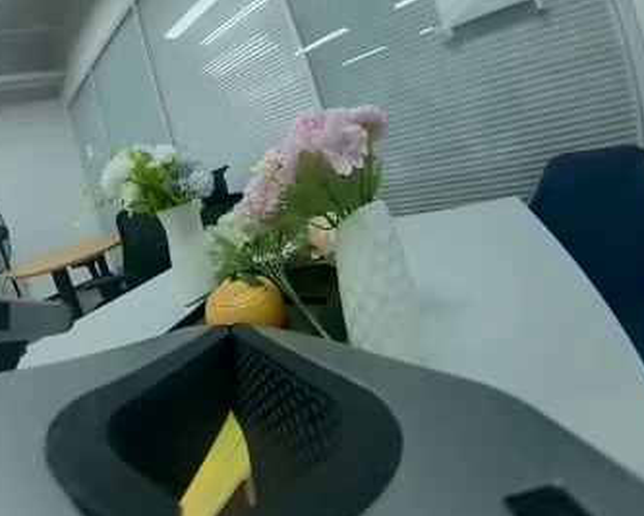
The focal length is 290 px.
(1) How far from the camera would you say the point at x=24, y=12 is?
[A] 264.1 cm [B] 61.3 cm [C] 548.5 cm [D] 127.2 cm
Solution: D
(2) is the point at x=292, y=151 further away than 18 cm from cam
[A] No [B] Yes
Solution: B
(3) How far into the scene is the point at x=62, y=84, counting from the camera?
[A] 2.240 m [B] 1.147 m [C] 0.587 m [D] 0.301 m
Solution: A
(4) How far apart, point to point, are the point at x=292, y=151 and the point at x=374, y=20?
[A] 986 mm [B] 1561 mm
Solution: A
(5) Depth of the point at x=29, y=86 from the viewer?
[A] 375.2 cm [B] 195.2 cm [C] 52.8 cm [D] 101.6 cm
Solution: B
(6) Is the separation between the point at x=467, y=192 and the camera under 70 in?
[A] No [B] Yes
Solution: B
